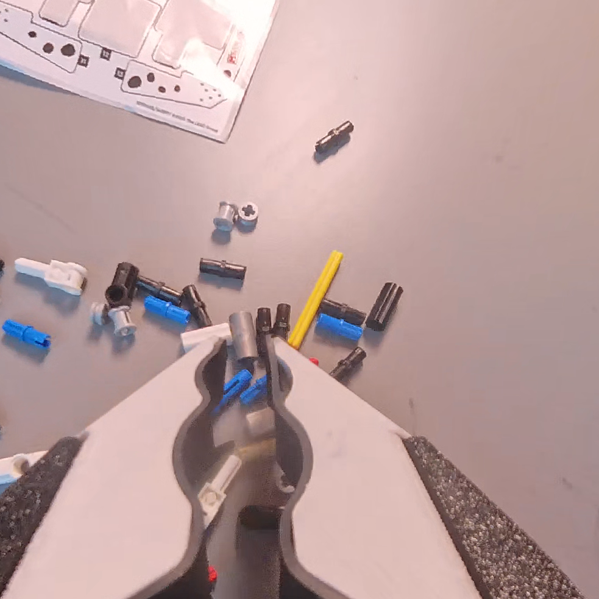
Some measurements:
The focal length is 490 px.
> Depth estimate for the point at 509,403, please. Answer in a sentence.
From where the picture was taken, the point at 509,403 is about 173 mm away.
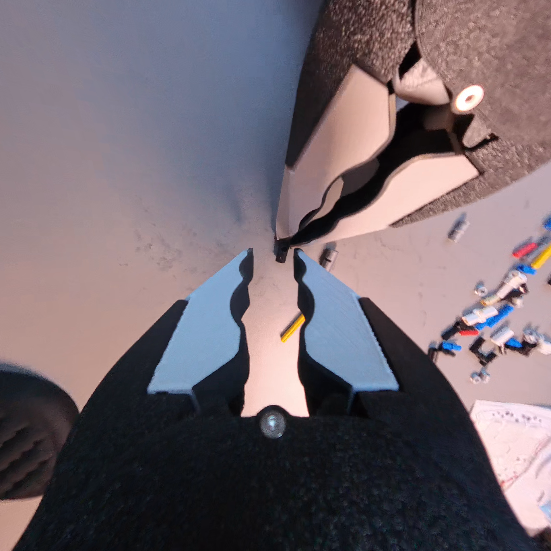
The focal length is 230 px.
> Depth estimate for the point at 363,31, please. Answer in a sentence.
From where the picture was taken, the point at 363,31 is about 62 mm away.
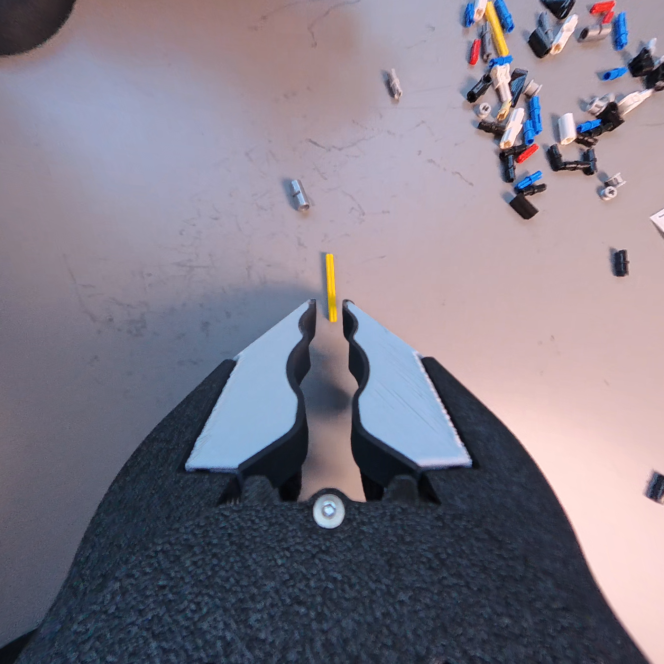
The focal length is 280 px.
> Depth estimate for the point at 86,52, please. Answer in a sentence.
From where the picture was taken, the point at 86,52 is about 172 mm away.
